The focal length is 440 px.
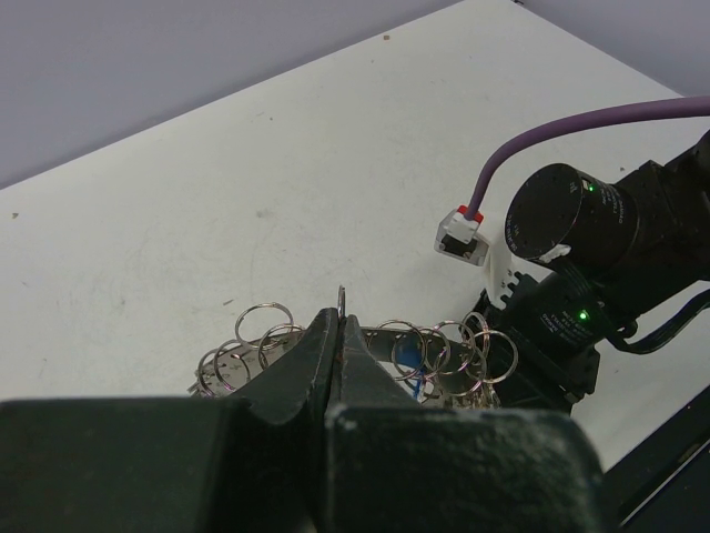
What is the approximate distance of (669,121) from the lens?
1.998 ft

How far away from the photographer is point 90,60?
0.556 metres

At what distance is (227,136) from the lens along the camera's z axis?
63.9 cm

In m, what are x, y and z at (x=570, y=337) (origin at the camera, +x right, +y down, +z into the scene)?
(0.144, 0.043, 0.287)

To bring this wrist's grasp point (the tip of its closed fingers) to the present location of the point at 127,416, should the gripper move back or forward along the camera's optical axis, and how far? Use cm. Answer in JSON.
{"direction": "back", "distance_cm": 11.6}

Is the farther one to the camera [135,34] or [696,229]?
[135,34]

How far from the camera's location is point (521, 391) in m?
0.319

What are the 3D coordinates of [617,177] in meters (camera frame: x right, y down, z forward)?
(0.342, -0.122, 0.558)

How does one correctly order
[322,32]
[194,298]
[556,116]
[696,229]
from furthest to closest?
[322,32]
[556,116]
[194,298]
[696,229]

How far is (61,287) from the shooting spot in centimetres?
51.1

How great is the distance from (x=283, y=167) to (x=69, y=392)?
0.366 meters

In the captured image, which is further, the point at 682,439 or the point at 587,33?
the point at 587,33

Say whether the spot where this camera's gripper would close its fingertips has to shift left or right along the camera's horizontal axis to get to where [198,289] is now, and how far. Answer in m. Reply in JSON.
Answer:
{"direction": "left", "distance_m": 0.173}

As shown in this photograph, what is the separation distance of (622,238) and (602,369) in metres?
0.250

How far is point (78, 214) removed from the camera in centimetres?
57.2

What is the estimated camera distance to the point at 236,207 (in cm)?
56.3

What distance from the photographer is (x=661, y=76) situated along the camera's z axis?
69.1cm

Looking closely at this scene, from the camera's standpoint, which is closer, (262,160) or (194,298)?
(194,298)

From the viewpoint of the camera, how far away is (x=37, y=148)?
0.595 metres

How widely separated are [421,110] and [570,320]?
457 mm

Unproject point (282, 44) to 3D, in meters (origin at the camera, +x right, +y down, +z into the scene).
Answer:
(-0.112, -0.360, 0.690)

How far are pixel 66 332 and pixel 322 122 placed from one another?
1.409 ft

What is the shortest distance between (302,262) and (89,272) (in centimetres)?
25.9

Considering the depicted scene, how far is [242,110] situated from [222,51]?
0.284ft

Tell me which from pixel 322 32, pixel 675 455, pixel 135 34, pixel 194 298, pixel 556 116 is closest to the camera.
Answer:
pixel 675 455

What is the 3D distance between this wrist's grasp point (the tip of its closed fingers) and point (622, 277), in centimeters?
18.5

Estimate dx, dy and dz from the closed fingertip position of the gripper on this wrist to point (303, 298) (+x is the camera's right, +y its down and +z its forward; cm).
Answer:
(-5.0, 1.3, 33.7)
